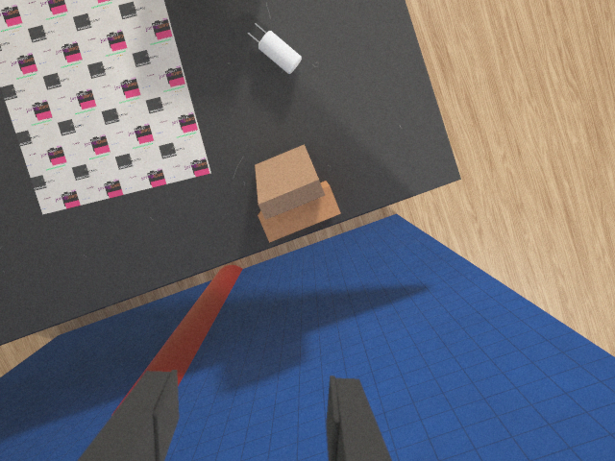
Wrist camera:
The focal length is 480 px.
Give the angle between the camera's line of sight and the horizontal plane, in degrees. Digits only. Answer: 81
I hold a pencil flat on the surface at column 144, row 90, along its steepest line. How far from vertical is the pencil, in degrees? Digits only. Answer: 90
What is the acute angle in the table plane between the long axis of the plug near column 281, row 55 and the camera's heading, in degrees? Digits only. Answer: 50
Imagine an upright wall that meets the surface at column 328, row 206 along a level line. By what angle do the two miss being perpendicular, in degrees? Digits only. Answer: 0
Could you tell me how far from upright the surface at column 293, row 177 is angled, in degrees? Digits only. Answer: 19
